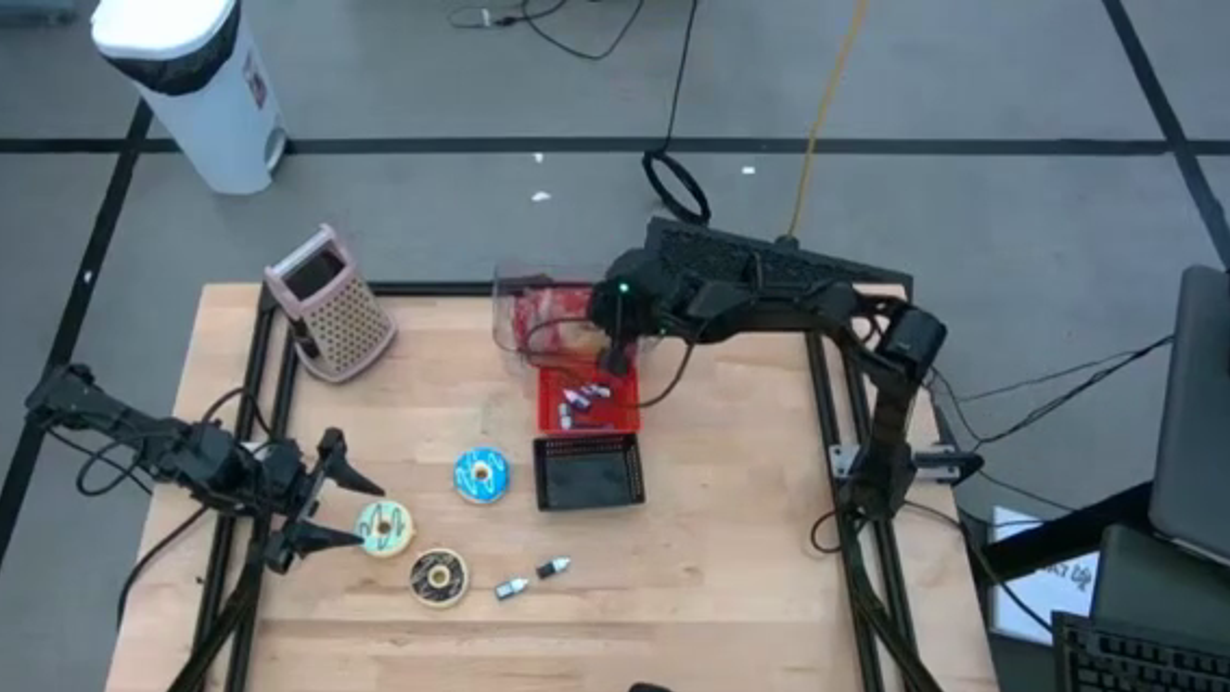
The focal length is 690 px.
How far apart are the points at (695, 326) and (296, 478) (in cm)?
52.4
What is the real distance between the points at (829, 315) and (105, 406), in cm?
86.5
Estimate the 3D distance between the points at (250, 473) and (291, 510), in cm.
6.6
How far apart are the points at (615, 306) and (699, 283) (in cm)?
12.7
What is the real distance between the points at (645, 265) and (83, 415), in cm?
72.8
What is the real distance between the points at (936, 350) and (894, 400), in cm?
8.2
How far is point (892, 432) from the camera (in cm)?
82.3
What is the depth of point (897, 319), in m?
0.736
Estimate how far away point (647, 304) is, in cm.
91.7
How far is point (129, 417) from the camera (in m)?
0.856
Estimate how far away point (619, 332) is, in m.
1.032
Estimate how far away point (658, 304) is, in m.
0.909
